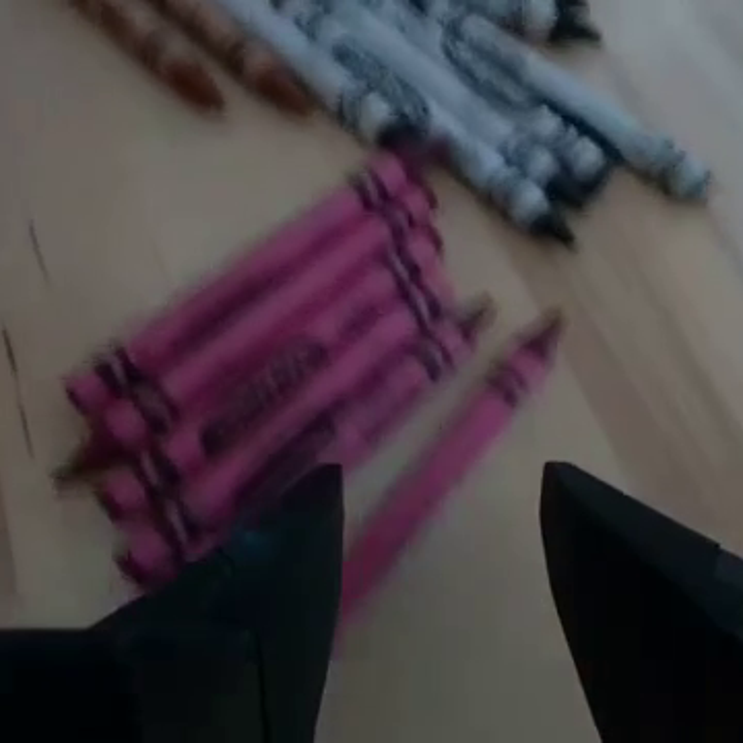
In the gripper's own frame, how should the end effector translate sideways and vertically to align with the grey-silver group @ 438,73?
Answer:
Move the gripper 0.1 in right and 2.6 in up.
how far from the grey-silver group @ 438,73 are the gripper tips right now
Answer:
The gap is 3.8 in.
